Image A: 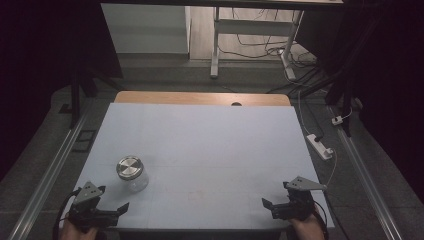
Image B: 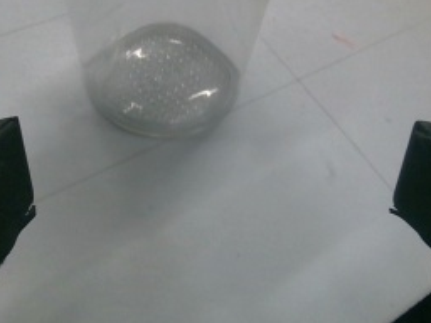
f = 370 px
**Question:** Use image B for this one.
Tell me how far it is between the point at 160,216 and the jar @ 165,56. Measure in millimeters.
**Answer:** Somewhere around 79mm.

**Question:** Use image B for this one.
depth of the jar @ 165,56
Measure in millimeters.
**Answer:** Depth: 175mm.

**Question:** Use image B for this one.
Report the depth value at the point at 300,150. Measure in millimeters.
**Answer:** It's roughly 168mm from the lens.

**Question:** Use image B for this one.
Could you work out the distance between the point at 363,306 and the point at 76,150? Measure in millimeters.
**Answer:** Straight line: 130mm.

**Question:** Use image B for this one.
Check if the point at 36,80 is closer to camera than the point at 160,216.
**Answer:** Nope.

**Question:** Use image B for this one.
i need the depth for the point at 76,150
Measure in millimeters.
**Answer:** Somewhere near 153mm.

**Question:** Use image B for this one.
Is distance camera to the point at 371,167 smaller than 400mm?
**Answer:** Yep.

